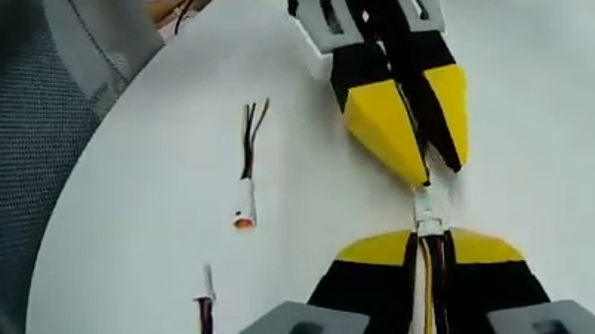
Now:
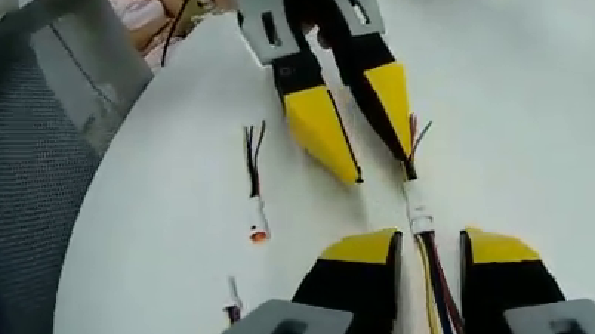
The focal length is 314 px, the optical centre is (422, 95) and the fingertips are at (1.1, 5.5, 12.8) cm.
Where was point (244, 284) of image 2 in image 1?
[220, 274]
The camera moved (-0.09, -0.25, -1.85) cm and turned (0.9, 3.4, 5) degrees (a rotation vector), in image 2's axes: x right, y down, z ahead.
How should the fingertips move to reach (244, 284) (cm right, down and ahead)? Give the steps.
Match in image 1: (220, 274)
Lens distortion: too large to triangulate
Estimated depth ≈ 11.2 cm
Right of the camera ≈ -8.6 cm
Down from the camera ≈ 9.1 cm
From the fingertips = (right, down, depth) - fingertips = (-8.6, 9.1, 11.2) - (1.1, 5.5, 12.8) = (-9.7, 3.6, -1.6) cm
Between the fingers? no
